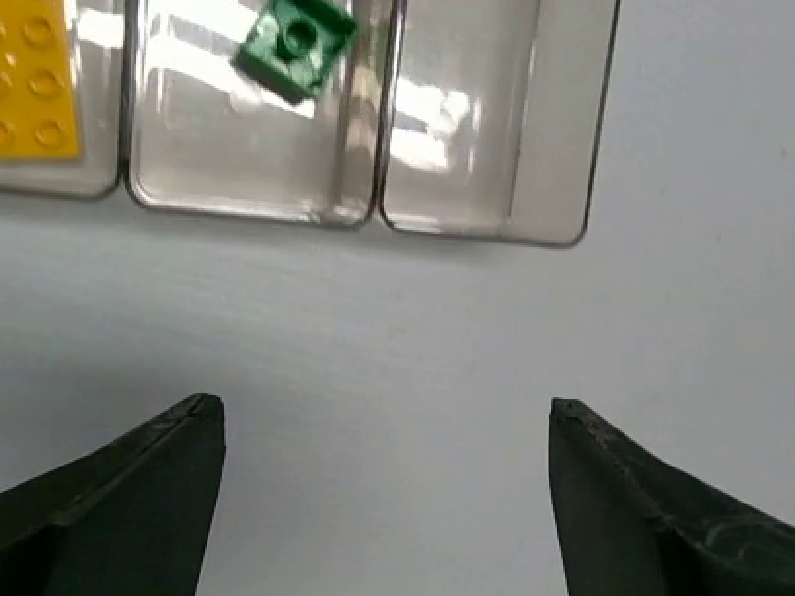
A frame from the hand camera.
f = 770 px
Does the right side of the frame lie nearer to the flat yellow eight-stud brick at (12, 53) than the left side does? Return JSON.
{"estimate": "no"}
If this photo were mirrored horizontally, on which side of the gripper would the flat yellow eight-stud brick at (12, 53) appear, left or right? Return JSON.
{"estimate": "right"}
